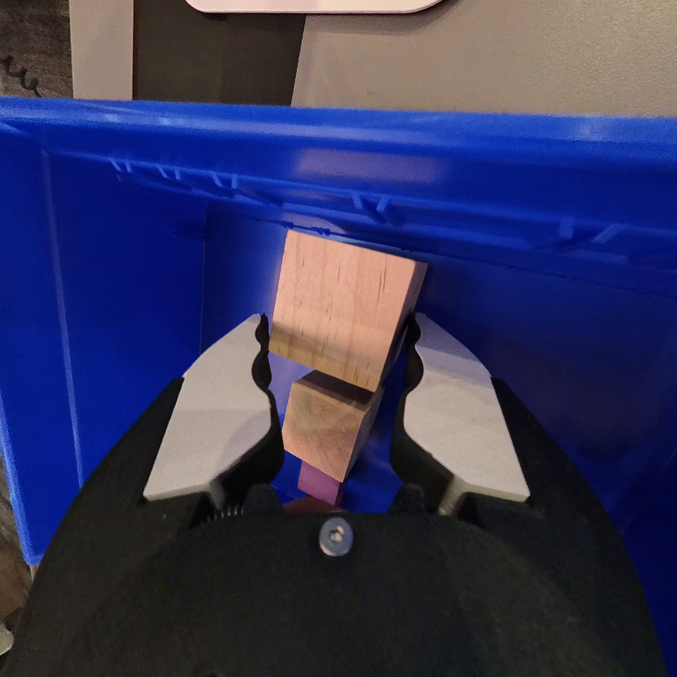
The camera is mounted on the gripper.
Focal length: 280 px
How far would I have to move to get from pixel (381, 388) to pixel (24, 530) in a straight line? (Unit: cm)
19.9

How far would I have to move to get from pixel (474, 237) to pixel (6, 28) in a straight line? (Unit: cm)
228.5

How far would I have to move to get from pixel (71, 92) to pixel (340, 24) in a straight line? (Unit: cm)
173.7

